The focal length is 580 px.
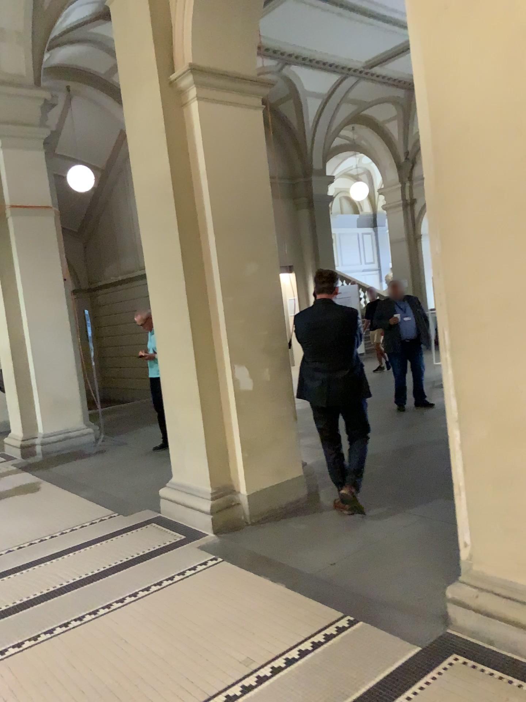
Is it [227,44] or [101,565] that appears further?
[227,44]

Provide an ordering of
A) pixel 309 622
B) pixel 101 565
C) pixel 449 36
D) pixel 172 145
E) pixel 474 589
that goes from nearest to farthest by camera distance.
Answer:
pixel 449 36 → pixel 474 589 → pixel 309 622 → pixel 101 565 → pixel 172 145

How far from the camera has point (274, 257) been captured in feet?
14.7

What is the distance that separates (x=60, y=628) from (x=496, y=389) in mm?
2459

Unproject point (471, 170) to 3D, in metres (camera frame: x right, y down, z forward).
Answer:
(0.83, -0.71, 2.34)

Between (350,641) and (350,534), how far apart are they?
122 cm

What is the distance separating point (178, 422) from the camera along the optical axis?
174 inches

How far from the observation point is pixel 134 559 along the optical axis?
12.4ft

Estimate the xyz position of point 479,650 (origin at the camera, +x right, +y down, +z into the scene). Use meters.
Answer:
(0.90, 1.25, 2.43)

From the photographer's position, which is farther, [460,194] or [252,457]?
[252,457]

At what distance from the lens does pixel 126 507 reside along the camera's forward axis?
4.93m

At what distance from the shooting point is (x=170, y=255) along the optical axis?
14.2 ft

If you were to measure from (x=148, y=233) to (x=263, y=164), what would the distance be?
1.01 meters

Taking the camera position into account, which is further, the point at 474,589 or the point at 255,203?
the point at 255,203

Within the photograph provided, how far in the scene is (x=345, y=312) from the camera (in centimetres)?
408

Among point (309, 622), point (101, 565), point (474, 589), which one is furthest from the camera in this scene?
point (101, 565)

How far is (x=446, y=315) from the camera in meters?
2.58

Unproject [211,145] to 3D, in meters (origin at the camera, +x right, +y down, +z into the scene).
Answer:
(-0.38, -1.44, 4.14)

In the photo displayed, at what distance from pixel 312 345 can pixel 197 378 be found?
2.84ft

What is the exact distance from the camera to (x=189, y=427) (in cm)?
433

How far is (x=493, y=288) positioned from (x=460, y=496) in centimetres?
92

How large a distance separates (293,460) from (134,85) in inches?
119

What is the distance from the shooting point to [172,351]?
436 cm
